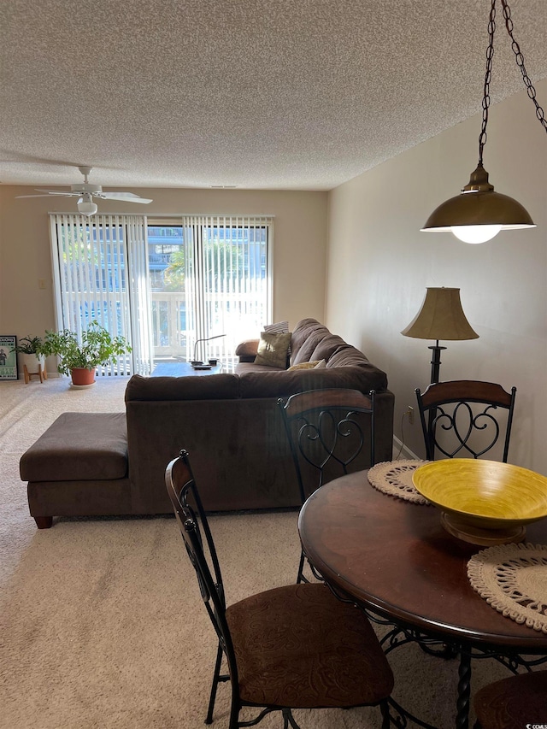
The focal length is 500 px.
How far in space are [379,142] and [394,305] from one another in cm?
130

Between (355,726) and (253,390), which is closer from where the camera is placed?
(355,726)

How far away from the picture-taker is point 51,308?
6.55 metres

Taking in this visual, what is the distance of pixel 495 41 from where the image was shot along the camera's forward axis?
1.97 meters

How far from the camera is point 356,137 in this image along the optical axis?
357cm

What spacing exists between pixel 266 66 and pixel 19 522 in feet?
9.21

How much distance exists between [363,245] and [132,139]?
2469 mm

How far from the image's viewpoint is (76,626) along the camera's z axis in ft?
6.83

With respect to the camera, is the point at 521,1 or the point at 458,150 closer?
the point at 521,1

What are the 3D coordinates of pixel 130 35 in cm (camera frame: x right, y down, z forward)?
(-56, -130, 196)

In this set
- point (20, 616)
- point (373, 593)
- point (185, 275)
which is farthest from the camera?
point (185, 275)

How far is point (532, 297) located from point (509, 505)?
4.56 feet

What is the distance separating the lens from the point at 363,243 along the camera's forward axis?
5.09 meters

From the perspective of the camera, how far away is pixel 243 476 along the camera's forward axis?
2955 mm

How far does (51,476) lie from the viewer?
9.20ft

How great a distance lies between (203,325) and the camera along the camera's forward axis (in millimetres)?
6789

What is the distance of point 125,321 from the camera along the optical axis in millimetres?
6688

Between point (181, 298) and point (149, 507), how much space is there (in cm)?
445

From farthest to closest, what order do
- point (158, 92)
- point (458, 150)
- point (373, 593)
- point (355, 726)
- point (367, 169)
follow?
point (367, 169) → point (458, 150) → point (158, 92) → point (355, 726) → point (373, 593)

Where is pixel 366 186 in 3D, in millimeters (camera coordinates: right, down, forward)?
(929, -1781, 4980)

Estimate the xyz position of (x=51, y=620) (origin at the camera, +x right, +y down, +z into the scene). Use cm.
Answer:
(-94, 109, 211)

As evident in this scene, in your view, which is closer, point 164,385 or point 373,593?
point 373,593

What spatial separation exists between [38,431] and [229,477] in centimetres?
244
